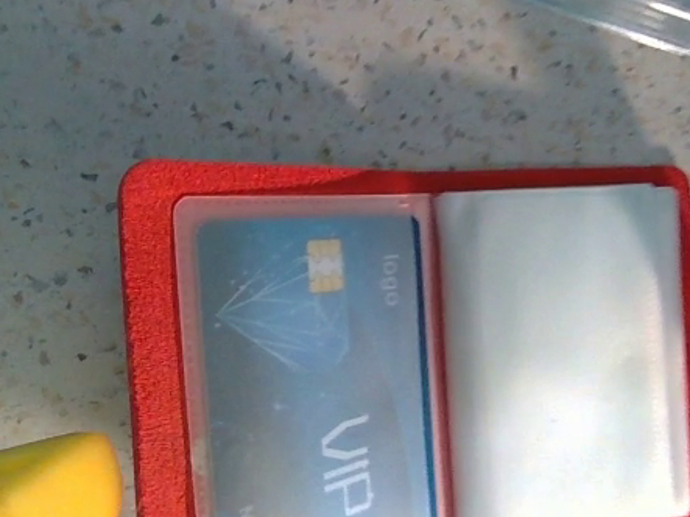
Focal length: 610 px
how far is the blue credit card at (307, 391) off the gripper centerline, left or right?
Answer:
0.022 metres left
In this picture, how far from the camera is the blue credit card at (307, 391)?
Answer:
0.124 metres
